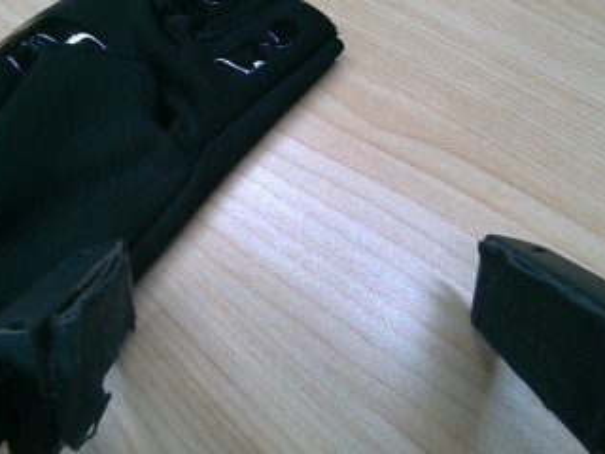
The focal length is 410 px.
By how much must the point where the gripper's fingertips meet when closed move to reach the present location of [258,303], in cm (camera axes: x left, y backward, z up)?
(1.0, 0.8, -1.3)

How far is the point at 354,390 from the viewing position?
0.10 meters

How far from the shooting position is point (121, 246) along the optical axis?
0.08 metres

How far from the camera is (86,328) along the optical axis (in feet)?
0.20

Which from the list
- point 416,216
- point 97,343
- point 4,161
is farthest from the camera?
point 416,216

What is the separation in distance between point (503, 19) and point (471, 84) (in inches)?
1.62

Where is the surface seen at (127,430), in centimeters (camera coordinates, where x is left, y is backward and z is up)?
(3.9, -8.8, -4.5)

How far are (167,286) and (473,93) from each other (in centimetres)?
12.0

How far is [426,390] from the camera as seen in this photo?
9.9 centimetres

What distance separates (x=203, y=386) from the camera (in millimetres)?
94

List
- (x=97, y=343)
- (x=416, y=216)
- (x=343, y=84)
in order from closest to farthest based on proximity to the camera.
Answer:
(x=97, y=343) < (x=416, y=216) < (x=343, y=84)

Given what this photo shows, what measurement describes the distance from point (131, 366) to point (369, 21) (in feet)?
0.48

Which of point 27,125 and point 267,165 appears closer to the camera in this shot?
point 27,125

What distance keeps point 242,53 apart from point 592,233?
0.389 feet

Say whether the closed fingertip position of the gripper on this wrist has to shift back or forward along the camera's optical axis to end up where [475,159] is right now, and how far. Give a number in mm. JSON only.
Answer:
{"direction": "forward", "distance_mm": 20}

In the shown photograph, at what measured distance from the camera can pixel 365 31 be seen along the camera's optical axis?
0.16m

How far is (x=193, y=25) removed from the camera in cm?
13.9

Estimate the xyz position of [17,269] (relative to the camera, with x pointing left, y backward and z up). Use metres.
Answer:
(0.063, -0.086, -0.009)

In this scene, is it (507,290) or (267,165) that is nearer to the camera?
(507,290)

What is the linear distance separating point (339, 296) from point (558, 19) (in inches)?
5.83

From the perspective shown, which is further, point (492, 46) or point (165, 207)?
point (492, 46)

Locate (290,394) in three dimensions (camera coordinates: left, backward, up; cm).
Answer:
(0.3, -9.6, -3.9)

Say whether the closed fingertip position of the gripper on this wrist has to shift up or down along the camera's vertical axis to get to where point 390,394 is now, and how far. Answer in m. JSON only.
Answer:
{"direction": "down", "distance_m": 0.033}

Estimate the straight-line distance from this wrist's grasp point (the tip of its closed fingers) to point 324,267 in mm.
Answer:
8

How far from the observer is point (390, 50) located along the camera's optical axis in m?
0.15

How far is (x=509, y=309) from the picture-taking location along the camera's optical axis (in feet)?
0.26

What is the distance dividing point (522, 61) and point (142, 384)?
0.17m
